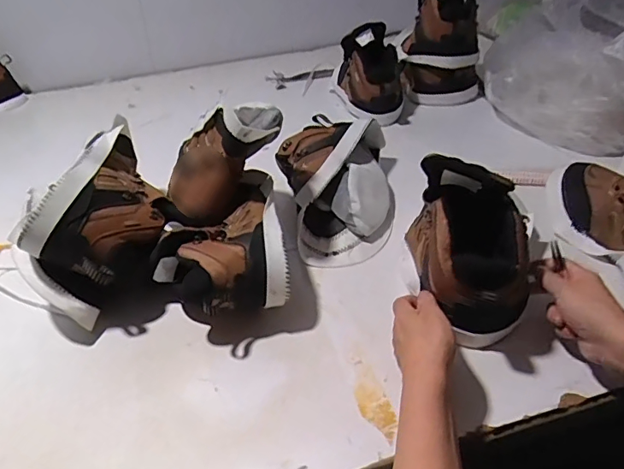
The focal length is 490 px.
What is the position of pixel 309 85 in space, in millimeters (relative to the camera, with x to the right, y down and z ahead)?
(-7, -362, 1186)

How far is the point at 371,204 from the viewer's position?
0.681 meters

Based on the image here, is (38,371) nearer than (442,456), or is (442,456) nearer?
(442,456)

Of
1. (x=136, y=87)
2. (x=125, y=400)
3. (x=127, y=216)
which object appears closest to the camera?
(x=125, y=400)

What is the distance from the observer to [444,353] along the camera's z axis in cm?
41.3

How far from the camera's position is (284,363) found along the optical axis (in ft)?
1.730

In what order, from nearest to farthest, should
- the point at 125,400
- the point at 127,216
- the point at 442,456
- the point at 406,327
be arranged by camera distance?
the point at 442,456 → the point at 406,327 → the point at 125,400 → the point at 127,216

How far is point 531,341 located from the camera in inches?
20.69

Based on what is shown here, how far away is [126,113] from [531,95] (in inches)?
34.74

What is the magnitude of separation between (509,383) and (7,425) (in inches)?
20.05

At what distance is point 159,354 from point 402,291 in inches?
11.65

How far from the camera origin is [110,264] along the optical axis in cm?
55.6

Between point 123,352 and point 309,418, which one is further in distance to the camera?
point 123,352

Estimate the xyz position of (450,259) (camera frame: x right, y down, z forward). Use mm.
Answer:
(139, 25, 488)

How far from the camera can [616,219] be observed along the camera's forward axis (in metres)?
0.614

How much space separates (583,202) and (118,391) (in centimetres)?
61.8

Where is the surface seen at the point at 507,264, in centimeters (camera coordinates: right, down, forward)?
(19.0, 2.9, 47.5)

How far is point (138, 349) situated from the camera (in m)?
0.567

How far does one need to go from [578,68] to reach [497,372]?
0.545 meters

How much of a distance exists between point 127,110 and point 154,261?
709mm

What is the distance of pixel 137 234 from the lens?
573 millimetres

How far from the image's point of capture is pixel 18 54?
4.437 ft

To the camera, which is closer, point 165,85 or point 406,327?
point 406,327
